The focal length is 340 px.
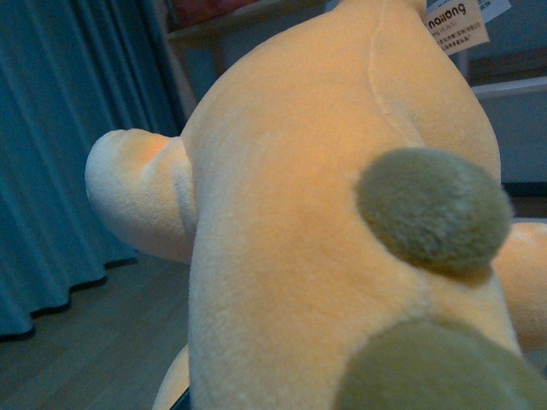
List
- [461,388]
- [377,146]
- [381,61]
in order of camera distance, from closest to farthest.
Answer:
[461,388] < [377,146] < [381,61]

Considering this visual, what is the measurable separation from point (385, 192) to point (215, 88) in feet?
0.23

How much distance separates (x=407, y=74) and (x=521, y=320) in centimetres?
8.0

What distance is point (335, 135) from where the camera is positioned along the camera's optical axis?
0.07 meters

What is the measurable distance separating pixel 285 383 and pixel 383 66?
8.5 cm

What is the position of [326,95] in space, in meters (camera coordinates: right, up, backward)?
(0.012, 0.027, -0.080)

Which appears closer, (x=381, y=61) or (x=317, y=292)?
(x=317, y=292)

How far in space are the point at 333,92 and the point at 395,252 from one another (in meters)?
0.04

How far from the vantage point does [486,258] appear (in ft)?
0.20

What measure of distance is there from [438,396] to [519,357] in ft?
0.06

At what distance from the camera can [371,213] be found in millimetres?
64

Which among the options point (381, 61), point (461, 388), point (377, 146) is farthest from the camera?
point (381, 61)

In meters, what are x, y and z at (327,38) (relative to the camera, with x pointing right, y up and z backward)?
(0.017, 0.053, -0.105)

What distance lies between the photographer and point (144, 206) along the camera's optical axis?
110 mm

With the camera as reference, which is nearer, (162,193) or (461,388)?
(461,388)

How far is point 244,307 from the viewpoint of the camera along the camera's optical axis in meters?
0.07

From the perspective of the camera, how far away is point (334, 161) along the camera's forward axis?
6.6 cm

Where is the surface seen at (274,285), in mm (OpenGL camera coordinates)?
(0, -14, -63)

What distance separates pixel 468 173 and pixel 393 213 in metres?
0.01

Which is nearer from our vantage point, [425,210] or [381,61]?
[425,210]

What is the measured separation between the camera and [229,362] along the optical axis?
6.5 cm

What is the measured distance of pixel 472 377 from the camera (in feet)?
0.16

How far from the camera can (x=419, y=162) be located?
66mm
